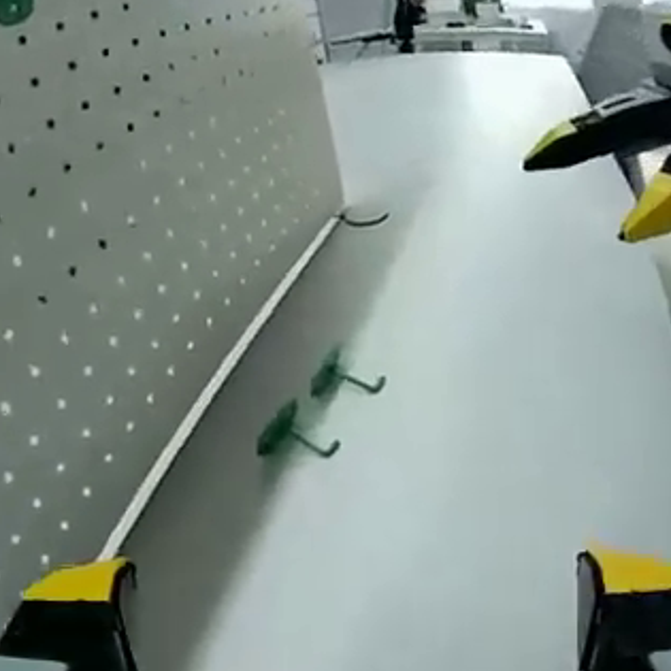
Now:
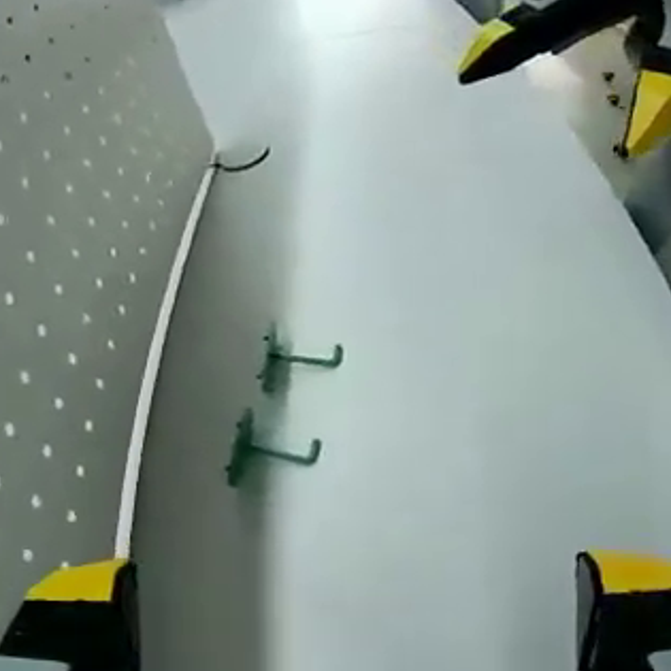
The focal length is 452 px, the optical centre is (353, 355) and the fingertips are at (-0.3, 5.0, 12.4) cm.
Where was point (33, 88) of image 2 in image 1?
[184, 126]
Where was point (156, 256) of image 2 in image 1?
[254, 288]
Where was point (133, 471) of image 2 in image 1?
[178, 442]
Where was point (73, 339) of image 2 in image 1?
[160, 330]
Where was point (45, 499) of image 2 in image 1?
[94, 433]
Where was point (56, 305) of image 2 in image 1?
[155, 300]
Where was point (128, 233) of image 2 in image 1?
[234, 262]
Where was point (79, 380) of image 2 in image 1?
[155, 361]
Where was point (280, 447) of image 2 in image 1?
[310, 439]
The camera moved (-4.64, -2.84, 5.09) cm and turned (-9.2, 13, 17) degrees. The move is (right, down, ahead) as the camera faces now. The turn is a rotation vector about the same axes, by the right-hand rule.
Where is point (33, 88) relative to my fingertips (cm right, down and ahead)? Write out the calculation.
In image 1: (184, 126)
Lens distortion: too large to triangulate
Depth by eye: about 15.7 cm
Right of the camera: about -16.5 cm
Down from the camera: about -13.7 cm
Offset = (right, down, depth) - fingertips = (-16.5, -13.7, 15.7) - (-0.3, 5.0, 12.4) = (-16.2, -18.7, 3.3) cm
Would closing now pinch that exact spot? no
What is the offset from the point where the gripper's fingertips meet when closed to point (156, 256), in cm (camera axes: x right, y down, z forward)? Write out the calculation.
In image 1: (254, 288)
Lens distortion: too large to triangulate
Depth by eye: about 29.7 cm
Right of the camera: about -14.1 cm
Down from the camera: about -7.1 cm
Offset = (right, down, depth) - fingertips = (-14.1, -7.1, 29.7) - (-0.3, 5.0, 12.4) = (-13.8, -12.1, 17.3) cm
Would closing now pinch that exact spot? no
